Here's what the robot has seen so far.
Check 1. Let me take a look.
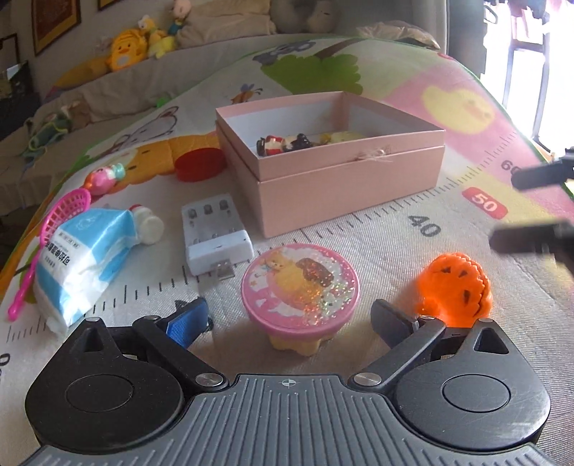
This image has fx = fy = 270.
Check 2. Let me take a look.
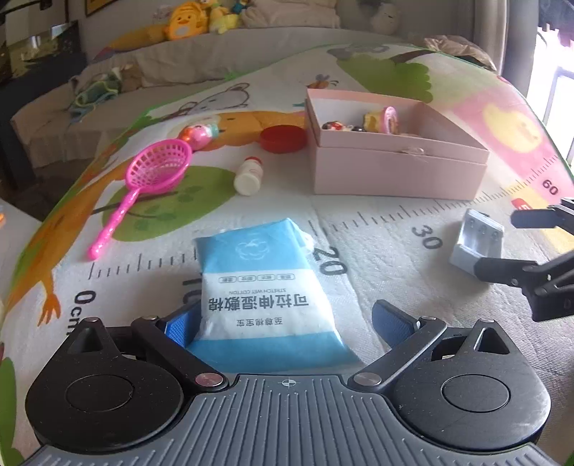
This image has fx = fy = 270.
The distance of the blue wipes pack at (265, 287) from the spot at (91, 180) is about 46 centimeters.
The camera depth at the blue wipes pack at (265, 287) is 13 centimeters.
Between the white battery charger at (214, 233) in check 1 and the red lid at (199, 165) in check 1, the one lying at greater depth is the red lid.
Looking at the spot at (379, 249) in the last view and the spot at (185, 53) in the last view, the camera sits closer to the spot at (379, 249) in the last view.
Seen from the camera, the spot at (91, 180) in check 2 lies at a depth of 39 centimeters.
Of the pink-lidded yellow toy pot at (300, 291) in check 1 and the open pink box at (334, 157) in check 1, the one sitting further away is the open pink box.
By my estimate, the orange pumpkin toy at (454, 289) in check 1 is 14 centimeters from the camera.
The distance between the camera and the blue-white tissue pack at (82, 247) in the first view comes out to 15 centimeters.
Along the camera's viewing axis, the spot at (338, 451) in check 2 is 4 centimeters out.
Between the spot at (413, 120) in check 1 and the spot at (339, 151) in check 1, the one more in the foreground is the spot at (339, 151) in check 1.
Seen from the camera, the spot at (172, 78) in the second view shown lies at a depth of 122 centimeters.
